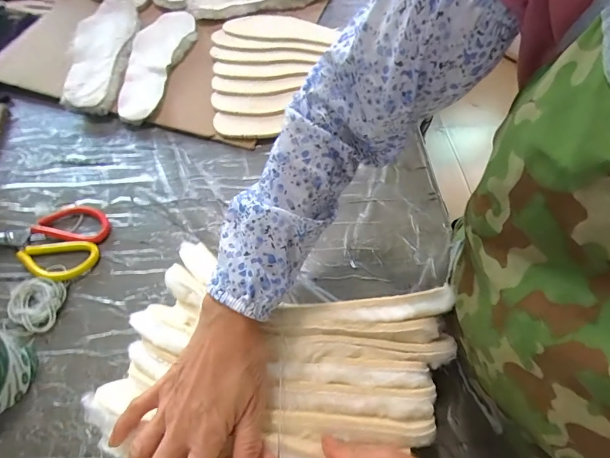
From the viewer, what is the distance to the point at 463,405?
1.230 feet

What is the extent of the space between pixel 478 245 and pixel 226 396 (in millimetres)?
208

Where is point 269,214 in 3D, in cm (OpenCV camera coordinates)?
(-2.8, -1.2, 29.5)

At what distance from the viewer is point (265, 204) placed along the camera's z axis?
11.78 inches

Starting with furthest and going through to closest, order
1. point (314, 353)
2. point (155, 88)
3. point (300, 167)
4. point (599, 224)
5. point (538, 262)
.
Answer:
point (155, 88), point (314, 353), point (300, 167), point (538, 262), point (599, 224)

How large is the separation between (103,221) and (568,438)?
0.521 metres

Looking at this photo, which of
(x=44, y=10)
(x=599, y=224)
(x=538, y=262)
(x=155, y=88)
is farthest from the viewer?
(x=44, y=10)

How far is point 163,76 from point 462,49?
1.743ft

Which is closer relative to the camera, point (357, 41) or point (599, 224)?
point (599, 224)

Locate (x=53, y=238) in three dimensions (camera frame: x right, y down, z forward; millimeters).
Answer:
(-324, 13, 482)

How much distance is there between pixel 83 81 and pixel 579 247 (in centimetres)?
69.0

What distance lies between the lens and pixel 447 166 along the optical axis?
1114 mm

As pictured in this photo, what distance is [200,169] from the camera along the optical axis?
1.789ft

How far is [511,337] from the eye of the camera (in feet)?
0.776

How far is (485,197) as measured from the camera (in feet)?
0.798

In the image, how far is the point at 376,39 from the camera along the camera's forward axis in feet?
0.840

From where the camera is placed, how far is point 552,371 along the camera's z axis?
0.684 feet

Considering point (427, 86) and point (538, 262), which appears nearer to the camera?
point (538, 262)

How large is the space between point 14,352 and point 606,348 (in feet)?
1.598

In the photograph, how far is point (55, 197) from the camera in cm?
52.1

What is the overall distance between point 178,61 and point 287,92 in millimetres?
208

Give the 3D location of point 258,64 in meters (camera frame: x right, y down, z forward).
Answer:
(-0.077, -0.273, 0.631)

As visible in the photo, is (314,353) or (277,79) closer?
(314,353)
